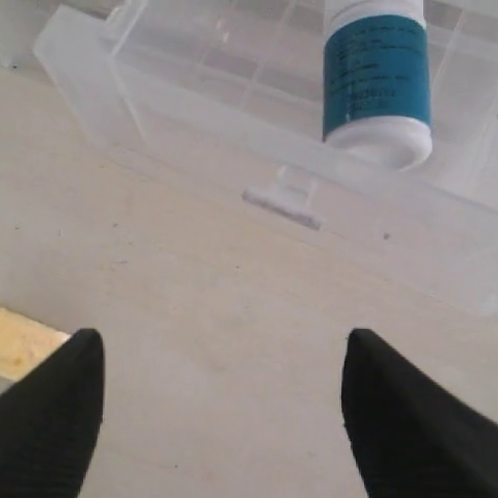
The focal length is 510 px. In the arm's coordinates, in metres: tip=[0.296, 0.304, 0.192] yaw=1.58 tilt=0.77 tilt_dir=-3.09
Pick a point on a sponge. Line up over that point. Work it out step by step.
Sponge: pixel (5, 340)
Going straight down, the gripper lands at: (235, 417)
Error right in the picture ≈ -0.128 m
Error up in the picture ≈ 0.036 m
Picture right, in the arm's axes = (cos(yaw), sin(yaw)) = (cos(1.58), sin(1.58)) = (-0.009, 1.000)
Picture up, in the arm's axes = (-sin(yaw), cos(yaw)) = (-1.000, -0.009)
Move = error right · picture right + error up · picture up = -0.128 · (-0.009, 1.000) + 0.036 · (-1.000, -0.009) = (-0.035, -0.128) m
Target = tip + move = (0.296, 0.304) + (-0.035, -0.128) = (0.261, 0.176) m
Distance to move = √((-0.035)² + (-0.128)²) = 0.133 m
Lined up before the move (within 0.02 m)? 0.133 ≥ 0.02, so no
